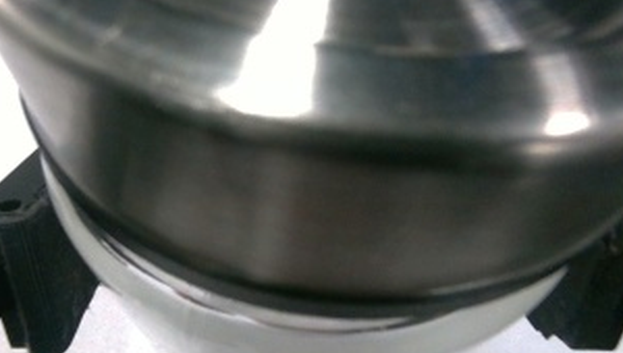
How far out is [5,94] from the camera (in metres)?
0.211

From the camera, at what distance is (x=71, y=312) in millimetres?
79

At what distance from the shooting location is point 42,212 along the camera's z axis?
0.227 ft

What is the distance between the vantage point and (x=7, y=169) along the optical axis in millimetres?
187

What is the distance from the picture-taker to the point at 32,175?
7.7cm

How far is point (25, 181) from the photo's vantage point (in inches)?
2.96

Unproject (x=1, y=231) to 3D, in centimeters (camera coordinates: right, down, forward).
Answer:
(-4.8, 0.8, 6.5)

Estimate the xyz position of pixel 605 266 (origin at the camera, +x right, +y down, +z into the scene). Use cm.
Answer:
(4.8, 1.5, 7.8)

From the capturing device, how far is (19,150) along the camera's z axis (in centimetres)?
19.3

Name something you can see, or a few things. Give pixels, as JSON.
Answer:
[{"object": "lid", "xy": [312, 152]}]

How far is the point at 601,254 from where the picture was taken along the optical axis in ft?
0.255
